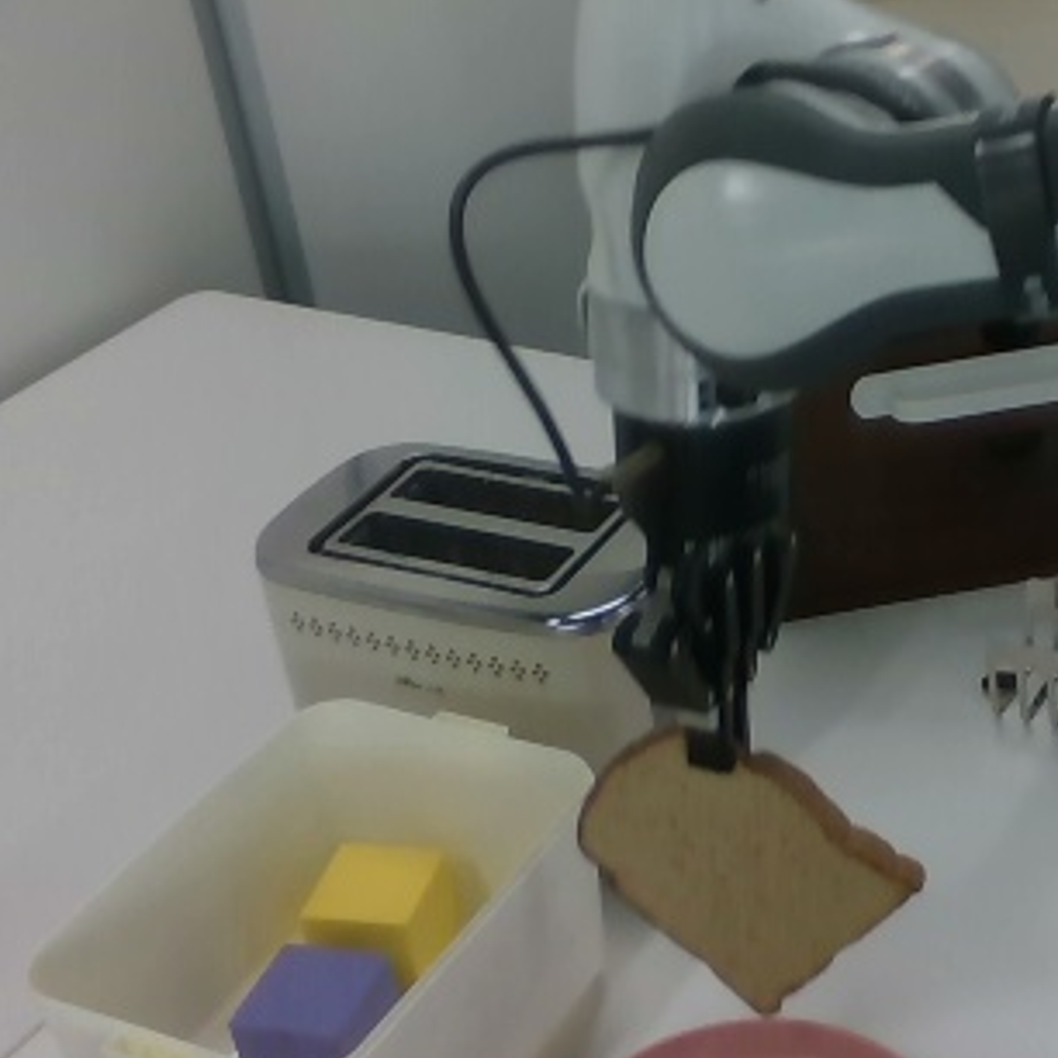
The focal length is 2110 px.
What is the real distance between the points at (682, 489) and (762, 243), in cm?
19.4
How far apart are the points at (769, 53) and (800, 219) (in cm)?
12.9
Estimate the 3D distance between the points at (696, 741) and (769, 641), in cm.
5.7
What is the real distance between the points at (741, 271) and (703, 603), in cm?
23.4
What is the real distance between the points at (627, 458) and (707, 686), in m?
0.108
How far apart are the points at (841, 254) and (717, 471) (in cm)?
19.4
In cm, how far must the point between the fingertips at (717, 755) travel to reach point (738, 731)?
1.6
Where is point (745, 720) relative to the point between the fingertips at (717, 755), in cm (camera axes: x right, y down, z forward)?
1.3, -1.6, -0.8
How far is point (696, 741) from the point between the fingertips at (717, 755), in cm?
2.4
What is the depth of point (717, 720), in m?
0.934
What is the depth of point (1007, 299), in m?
0.671
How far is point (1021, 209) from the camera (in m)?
0.654
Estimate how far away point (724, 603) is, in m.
0.896
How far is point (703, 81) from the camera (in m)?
0.782
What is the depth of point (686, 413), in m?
0.851
